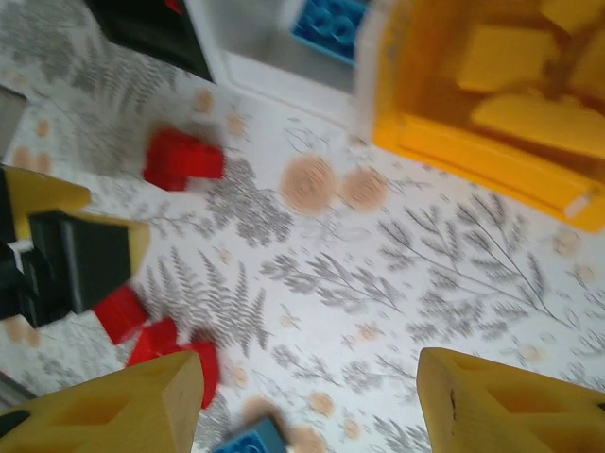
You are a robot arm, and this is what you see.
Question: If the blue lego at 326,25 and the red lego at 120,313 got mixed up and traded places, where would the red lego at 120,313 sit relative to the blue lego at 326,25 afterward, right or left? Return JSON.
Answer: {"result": "right"}

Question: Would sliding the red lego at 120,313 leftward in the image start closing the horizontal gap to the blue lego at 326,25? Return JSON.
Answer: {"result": "no"}

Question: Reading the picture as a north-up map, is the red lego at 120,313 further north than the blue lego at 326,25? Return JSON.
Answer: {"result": "no"}

